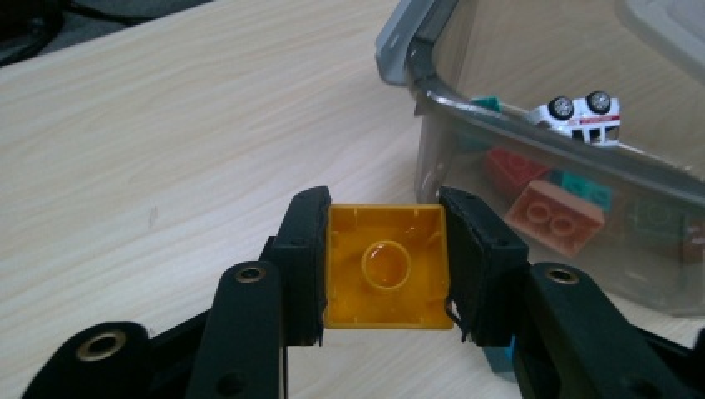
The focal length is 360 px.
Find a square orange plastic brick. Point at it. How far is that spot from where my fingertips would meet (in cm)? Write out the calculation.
Where the fingertips would meet: at (382, 223), depth: about 11.4 cm
Square orange plastic brick: at (388, 280), depth: about 9.4 cm
Ahead = object depth - fingertip depth = 9.4 - 11.4 = -2.0 cm
Right of the fingertips: about 0.0 cm
Down from the fingertips: about 1.3 cm
Straight-line distance = sqrt(ahead^2 + right^2 + down^2) = sqrt((-2.0)^2 + 0.0^2 + 1.3^2) = 2.4 cm
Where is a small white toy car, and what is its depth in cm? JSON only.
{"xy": [581, 118], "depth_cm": 24.4}
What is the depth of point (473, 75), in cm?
32.0
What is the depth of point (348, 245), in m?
0.098
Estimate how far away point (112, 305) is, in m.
0.233
